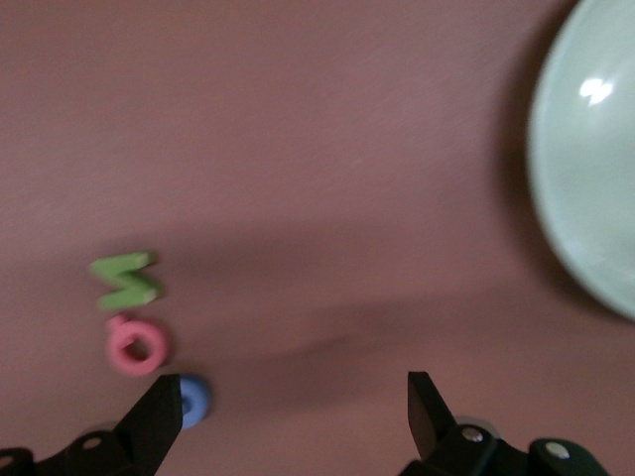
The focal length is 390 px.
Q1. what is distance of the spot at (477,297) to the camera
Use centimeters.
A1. About 21.5 centimeters.

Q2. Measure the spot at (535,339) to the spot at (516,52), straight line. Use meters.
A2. They're about 0.157 meters apart.

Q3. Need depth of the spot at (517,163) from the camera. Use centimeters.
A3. Looks like 20.3 centimeters.

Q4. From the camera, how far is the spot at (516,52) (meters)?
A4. Close to 0.195 meters.

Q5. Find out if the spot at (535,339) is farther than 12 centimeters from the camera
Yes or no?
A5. yes

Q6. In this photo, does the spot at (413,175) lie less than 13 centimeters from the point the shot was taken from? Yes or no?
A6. no

